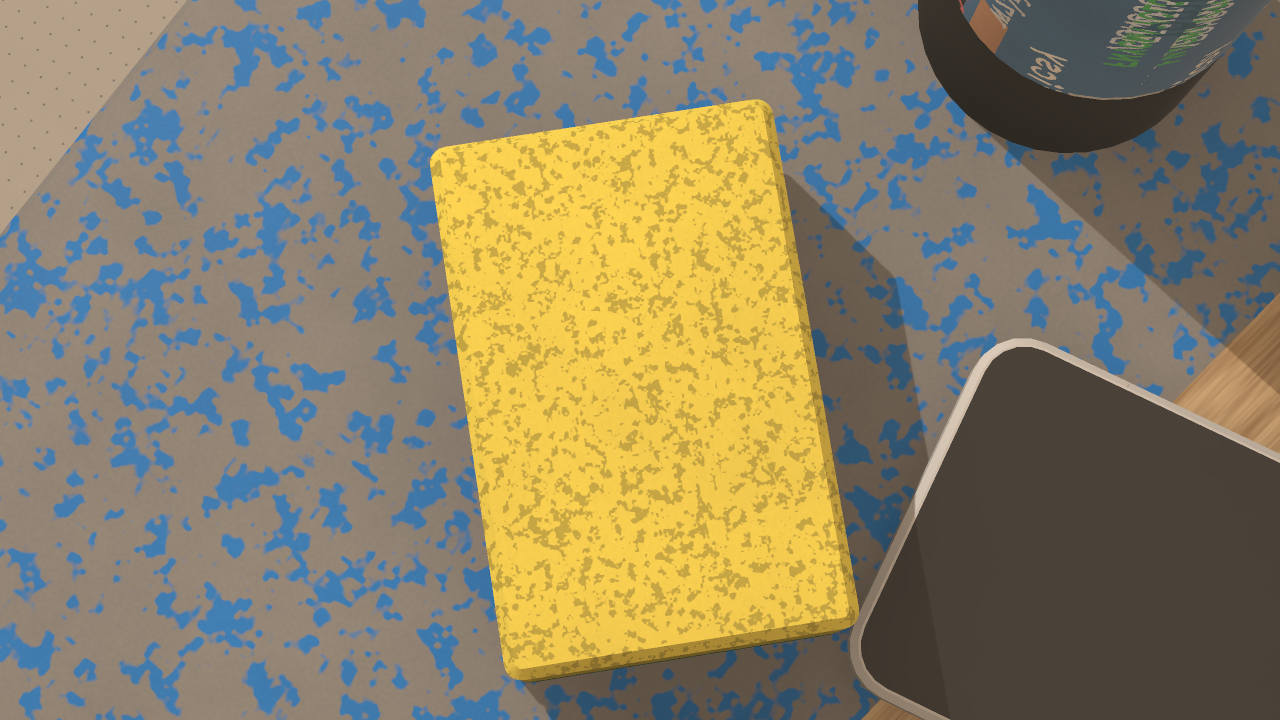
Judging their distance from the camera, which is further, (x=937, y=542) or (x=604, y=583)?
(x=937, y=542)

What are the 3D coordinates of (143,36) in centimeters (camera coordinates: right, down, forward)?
(-27.9, -18.2, 125.4)

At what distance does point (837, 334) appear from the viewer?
0.45m

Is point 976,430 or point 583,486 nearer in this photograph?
point 583,486

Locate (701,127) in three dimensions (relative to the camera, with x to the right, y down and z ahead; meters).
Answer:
(0.012, -0.044, 0.418)

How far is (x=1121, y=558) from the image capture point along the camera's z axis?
430 millimetres

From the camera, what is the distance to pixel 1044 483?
1.420 feet

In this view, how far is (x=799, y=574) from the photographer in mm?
405

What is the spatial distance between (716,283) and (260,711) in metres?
0.12

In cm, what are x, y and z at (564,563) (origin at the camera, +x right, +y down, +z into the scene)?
(-1.4, 3.7, 40.5)

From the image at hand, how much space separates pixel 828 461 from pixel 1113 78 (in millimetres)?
86

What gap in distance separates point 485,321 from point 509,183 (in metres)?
0.03

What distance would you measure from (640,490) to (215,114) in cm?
12.2

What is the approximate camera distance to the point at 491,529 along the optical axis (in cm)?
40.7

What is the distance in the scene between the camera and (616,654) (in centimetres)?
40.3

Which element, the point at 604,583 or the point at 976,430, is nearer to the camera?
the point at 604,583

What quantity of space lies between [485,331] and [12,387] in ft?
0.34

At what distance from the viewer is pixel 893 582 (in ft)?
1.41

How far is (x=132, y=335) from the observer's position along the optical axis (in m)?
0.45

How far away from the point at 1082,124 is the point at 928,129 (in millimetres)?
35

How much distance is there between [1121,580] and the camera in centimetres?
43.0
